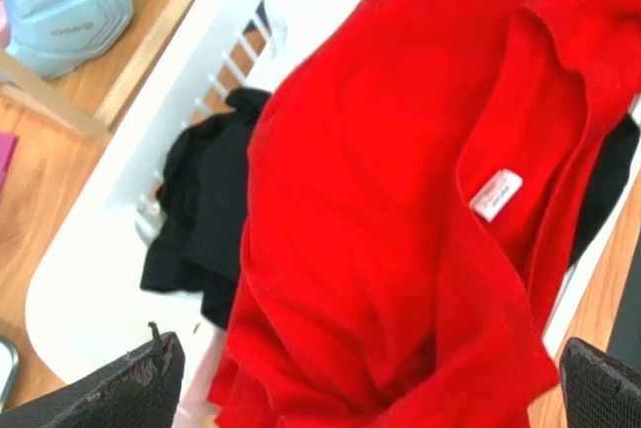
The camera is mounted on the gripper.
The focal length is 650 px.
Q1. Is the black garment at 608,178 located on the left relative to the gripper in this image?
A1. No.

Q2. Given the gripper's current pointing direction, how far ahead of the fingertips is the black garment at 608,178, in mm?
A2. 163 mm more.

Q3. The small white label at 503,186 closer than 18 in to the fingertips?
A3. Yes.

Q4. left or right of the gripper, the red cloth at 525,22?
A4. It's right for the red cloth at 525,22.

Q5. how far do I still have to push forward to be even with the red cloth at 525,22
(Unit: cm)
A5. 23.1 cm more.

